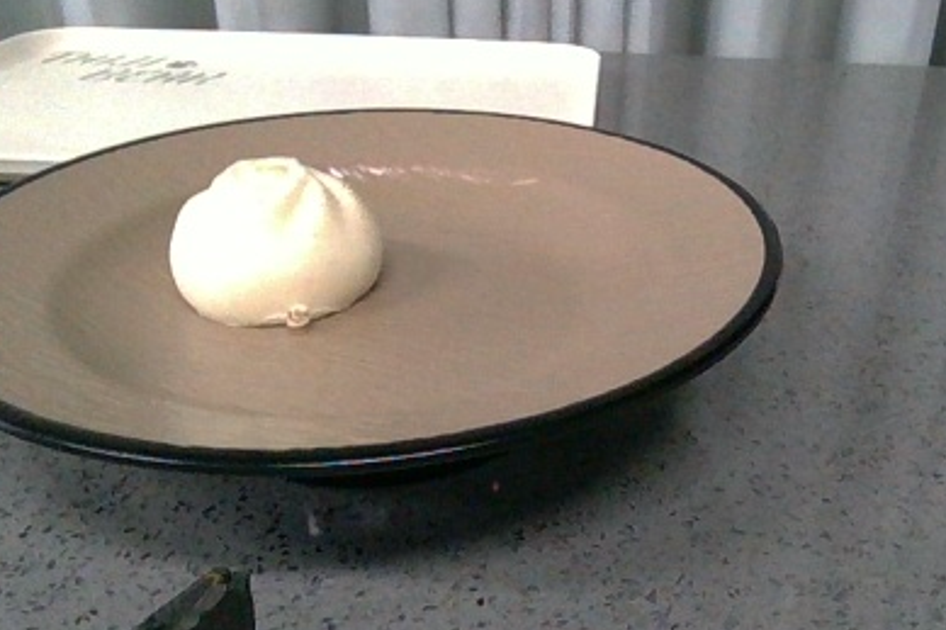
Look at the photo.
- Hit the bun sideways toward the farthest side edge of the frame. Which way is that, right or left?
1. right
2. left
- 1
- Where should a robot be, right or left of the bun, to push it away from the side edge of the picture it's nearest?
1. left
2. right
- 1
